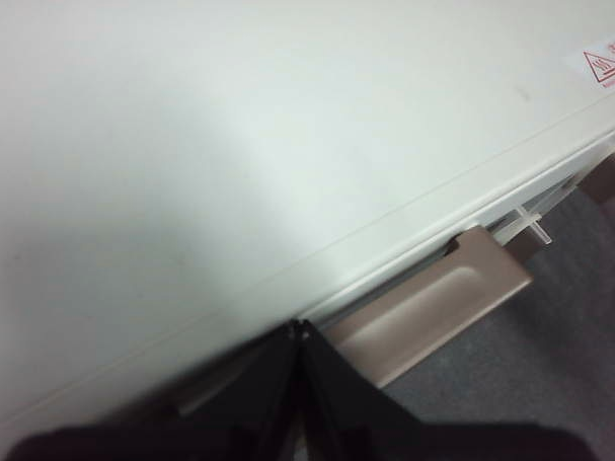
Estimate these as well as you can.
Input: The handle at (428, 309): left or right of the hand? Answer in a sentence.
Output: The handle at (428, 309) lies to the gripper's right.
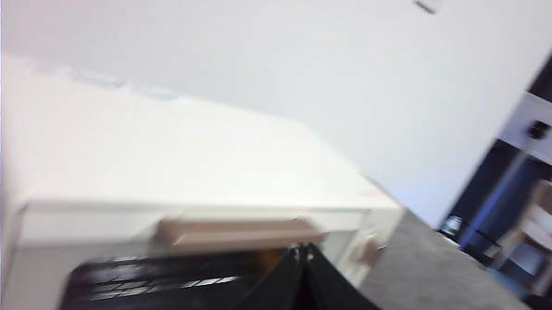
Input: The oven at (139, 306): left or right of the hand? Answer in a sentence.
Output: The oven at (139, 306) lies to the gripper's left.
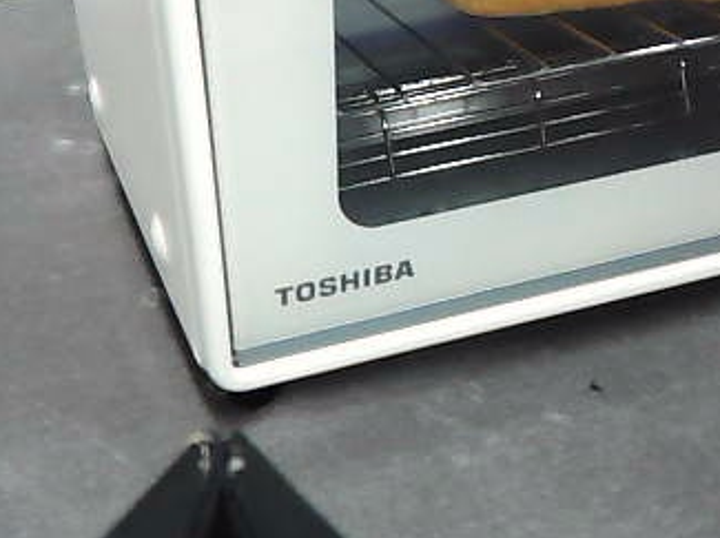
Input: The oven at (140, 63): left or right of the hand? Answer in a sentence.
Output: The oven at (140, 63) lies to the gripper's left.
